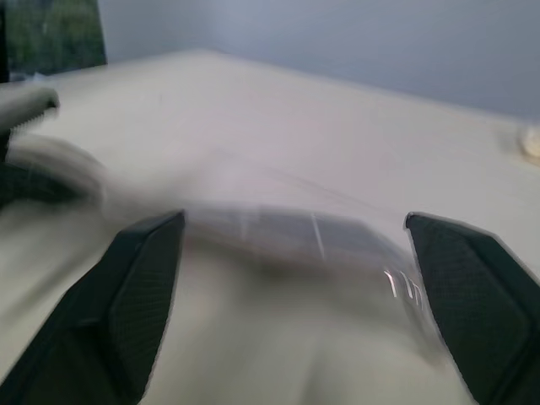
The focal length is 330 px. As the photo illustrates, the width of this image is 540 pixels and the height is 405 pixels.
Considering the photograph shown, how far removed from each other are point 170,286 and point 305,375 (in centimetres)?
11.9

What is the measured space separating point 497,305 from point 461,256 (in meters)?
0.013

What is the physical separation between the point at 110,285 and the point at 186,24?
0.949 m

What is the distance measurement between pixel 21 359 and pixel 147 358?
2.4 cm

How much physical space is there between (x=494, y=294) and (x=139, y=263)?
0.069 metres

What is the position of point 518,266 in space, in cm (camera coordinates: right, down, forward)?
(5.0, 1.3, 6.5)

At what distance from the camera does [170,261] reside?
0.086m

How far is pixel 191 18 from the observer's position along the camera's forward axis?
85.0cm

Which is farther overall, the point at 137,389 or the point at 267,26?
the point at 267,26

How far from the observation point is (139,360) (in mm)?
67

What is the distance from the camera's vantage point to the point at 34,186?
0.629 ft

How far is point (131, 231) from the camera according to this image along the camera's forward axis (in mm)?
75

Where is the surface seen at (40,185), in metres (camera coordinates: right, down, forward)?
(-0.133, -0.009, 0.194)

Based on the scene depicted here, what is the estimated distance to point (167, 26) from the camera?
88.2cm

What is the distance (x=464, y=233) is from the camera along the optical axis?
0.247 ft

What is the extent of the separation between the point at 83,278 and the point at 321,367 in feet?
0.492

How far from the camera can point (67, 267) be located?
23.4 cm

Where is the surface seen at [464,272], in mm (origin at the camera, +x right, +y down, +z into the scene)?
(43, 16, 73)

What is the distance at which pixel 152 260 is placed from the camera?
0.074 m
